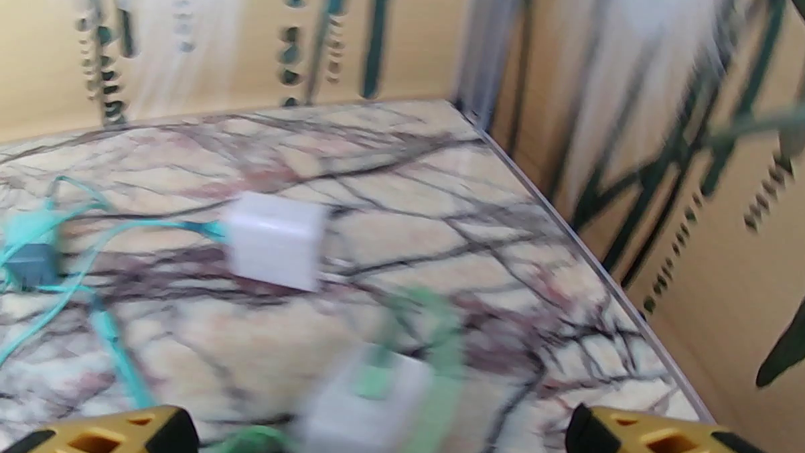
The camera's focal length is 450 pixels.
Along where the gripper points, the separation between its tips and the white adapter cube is 13.8cm.
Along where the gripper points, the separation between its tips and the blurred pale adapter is 2.0cm.
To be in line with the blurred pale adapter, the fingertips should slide 0.9cm to the left.
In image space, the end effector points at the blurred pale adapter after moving down.
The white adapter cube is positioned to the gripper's left.
